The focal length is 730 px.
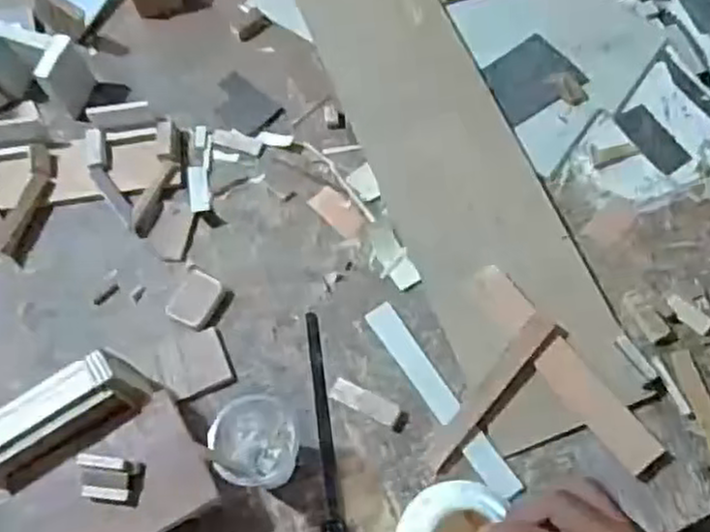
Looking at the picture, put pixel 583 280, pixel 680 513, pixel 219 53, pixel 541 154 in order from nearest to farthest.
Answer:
pixel 680 513 < pixel 583 280 < pixel 541 154 < pixel 219 53

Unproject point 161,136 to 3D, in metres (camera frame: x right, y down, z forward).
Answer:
(-0.212, -0.142, 0.805)

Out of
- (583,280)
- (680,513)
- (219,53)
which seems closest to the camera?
(680,513)

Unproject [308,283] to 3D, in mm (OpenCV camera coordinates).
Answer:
(-48, 18, 747)

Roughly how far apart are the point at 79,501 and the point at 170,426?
90 millimetres

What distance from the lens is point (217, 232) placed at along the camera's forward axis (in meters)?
0.776

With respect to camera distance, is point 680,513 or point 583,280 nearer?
point 680,513

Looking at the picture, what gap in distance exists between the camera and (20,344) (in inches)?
28.85

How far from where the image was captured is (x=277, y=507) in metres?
0.661

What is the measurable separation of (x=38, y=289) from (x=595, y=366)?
561 mm

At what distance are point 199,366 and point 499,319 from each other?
0.294 m

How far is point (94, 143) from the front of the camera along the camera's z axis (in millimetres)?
808

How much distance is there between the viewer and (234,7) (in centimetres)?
90.9

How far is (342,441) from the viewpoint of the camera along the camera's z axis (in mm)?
676

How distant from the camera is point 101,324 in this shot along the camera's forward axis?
737 millimetres

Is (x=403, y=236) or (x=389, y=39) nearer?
(x=403, y=236)

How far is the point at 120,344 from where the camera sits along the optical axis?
72.3 centimetres

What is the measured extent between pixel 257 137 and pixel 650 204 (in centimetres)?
43.7

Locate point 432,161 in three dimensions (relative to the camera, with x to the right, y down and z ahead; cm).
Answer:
(8.4, -11.4, 78.2)

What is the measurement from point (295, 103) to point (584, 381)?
0.439 metres

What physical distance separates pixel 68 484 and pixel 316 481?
0.685 ft

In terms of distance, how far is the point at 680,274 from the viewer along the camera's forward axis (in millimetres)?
730

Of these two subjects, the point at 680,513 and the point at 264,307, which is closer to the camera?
the point at 680,513
